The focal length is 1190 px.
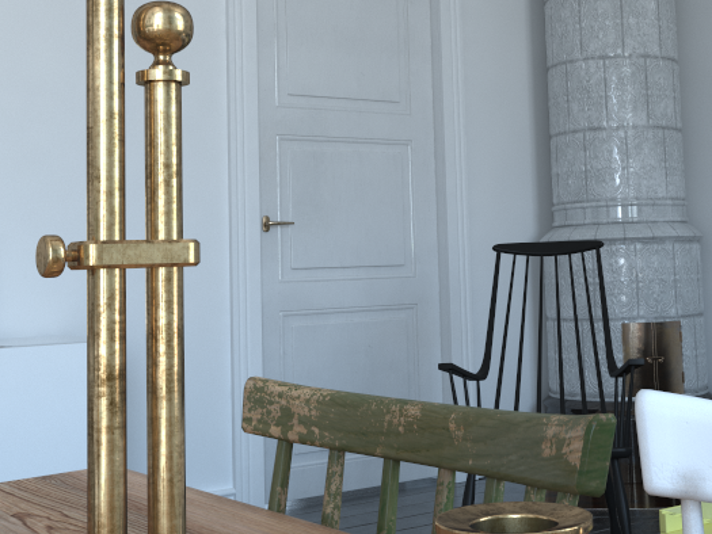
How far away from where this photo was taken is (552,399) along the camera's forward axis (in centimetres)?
532

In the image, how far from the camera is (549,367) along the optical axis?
5380mm

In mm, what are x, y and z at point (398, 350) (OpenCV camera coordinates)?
(184, 354, 5200)

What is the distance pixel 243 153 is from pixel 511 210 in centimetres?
140

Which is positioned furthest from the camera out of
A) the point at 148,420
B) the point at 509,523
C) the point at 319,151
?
the point at 319,151

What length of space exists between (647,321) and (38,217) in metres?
2.49

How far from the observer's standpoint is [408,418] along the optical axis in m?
1.01

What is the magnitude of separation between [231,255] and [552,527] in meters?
4.50

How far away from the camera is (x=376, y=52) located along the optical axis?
517 cm

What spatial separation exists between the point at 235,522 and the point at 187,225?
3655 mm

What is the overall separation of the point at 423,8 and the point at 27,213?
6.61ft

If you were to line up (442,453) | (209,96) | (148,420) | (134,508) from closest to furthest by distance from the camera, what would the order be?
(148,420)
(442,453)
(134,508)
(209,96)

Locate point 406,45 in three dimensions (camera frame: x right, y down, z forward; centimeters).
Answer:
(22, -99, 526)

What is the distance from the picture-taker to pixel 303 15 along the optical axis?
4974 mm

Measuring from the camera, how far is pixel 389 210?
5.19 m

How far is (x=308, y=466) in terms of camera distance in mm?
4960

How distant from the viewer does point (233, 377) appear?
470cm

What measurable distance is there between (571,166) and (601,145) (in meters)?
0.17

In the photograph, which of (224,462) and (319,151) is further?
(319,151)

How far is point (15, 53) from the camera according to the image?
14.1 feet

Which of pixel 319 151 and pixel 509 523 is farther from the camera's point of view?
pixel 319 151

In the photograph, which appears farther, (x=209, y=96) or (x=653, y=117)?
(x=653, y=117)

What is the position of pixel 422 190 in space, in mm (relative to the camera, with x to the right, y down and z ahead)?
(295, -340, 5286)
